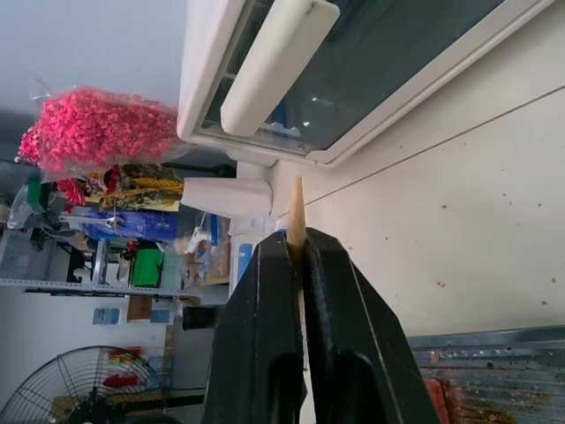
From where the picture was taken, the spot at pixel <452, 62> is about 23.5 cm away.
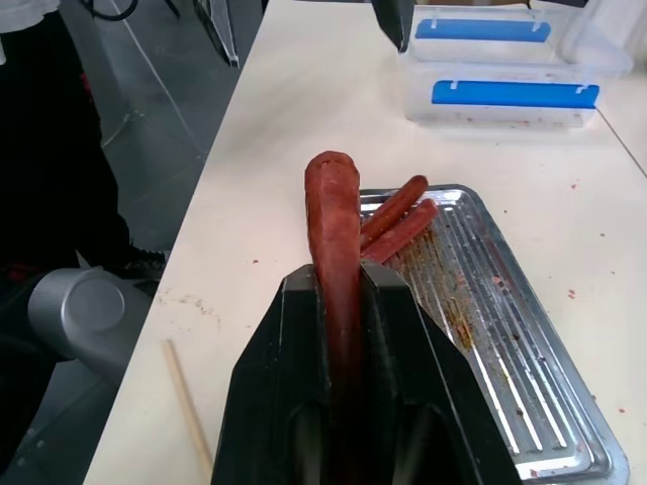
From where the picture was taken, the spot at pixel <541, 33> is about 45.1 cm away.
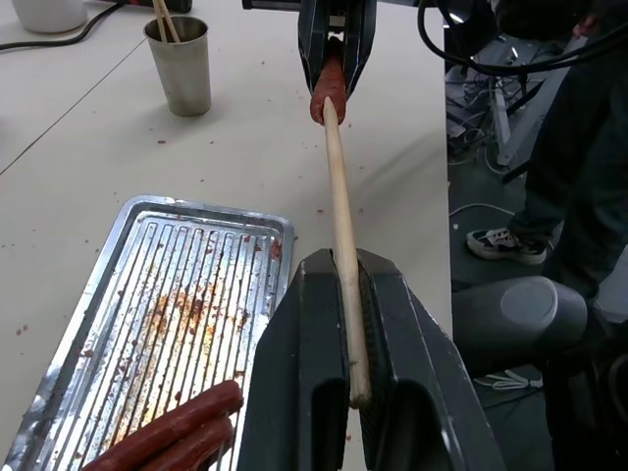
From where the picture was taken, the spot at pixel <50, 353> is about 25.4 cm away.
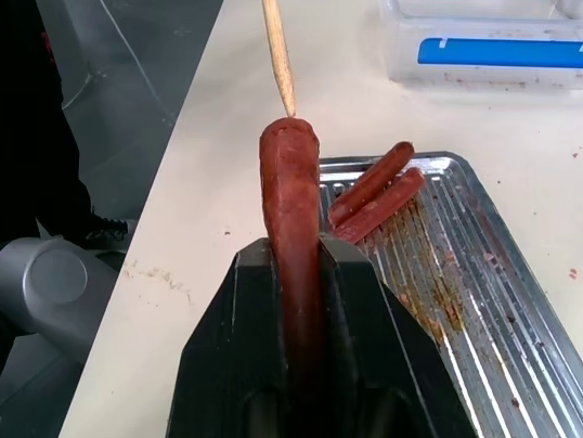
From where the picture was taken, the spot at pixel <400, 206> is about 27.6 cm away.
